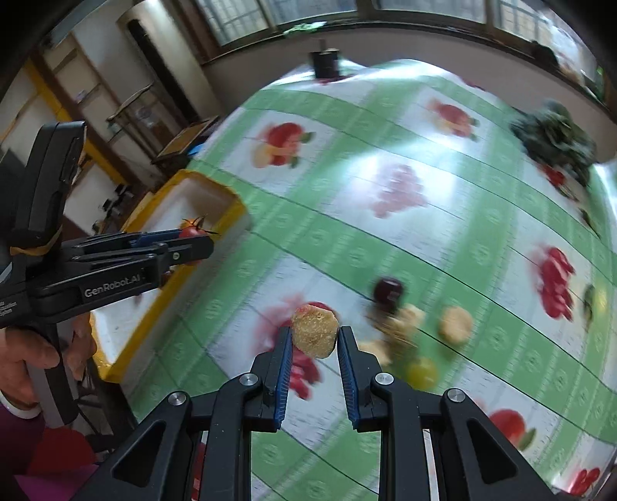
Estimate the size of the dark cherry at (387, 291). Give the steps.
Physical size: about 2.6 cm
Edges: (382, 308), (393, 277)
Apparent size = sqrt((393 - 382)^2 + (308 - 277)^2) = 33 px
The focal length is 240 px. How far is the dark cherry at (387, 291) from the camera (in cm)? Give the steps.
Distance from the camera = focal length * physical size / apparent size = 240 * 2.6 / 33 = 18.9 cm
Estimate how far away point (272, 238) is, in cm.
26.3
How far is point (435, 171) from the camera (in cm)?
24.6
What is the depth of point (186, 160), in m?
1.184
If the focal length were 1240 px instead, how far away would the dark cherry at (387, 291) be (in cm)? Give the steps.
Distance from the camera = focal length * physical size / apparent size = 1240 * 2.6 / 33 = 97.7 cm
